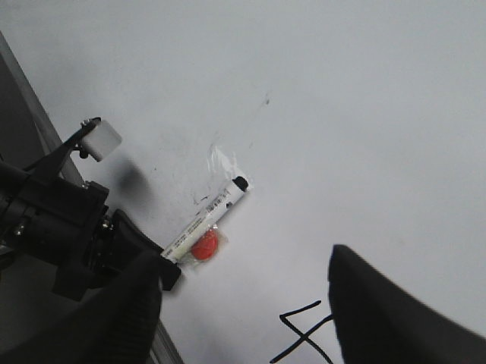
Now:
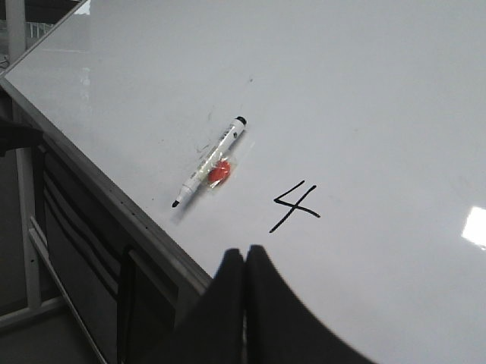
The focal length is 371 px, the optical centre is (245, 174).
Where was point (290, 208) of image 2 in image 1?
[298, 337]
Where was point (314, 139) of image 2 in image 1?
[341, 238]
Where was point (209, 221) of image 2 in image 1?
[201, 316]
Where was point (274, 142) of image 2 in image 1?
[288, 223]
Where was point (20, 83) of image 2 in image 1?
[3, 22]
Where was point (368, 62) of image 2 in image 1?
[441, 122]
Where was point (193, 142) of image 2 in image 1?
[189, 186]
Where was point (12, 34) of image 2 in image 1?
out of view
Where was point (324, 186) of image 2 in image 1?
hidden
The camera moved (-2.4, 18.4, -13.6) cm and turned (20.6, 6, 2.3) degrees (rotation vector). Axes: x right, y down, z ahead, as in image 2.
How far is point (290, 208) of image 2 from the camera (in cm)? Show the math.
In image 1: (298, 337)
Lens distortion: small
Corrected for the turn = (298, 337) rotated by (-20.6, -6, -2.3) degrees = (279, 530)
Parallax in y = 530 - 208 = 322 px
Pixels from centre = 530 - 174 = 356 px
Depth = (focal length * move down - pixels from centre * move ahead) / parallax = (371 * 18.4 - 356 * (-13.6)) / 322 = (6826.4 - (-4841.6)) / 322 = 11668 / 322 = 36.2 cm
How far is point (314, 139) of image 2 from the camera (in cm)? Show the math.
In image 1: (341, 238)
Lens distortion: small
Corrected for the turn = (341, 238) rotated by (-20.6, -6, -2.3) degrees = (316, 384)
Parallax in y = 384 - 139 = 245 px
Pixels from centre = 384 - 174 = 210 px
Depth = (focal length * move down - pixels from centre * move ahead) / parallax = (371 * 18.4 - 210 * (-13.6)) / 245 = (6826.4 - (-2856)) / 245 = 9682.4 / 245 = 39.5 cm
